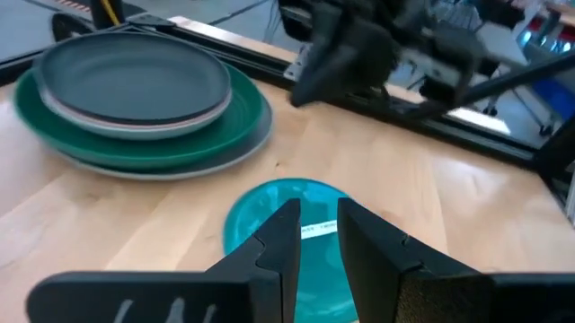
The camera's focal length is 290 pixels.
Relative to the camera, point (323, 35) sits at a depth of 9 inches.
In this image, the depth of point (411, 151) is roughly 18 inches.
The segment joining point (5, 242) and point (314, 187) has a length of 11 inches.
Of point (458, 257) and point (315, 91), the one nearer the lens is point (315, 91).
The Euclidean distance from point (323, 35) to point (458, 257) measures 11 inches.
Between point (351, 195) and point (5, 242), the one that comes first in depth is point (5, 242).
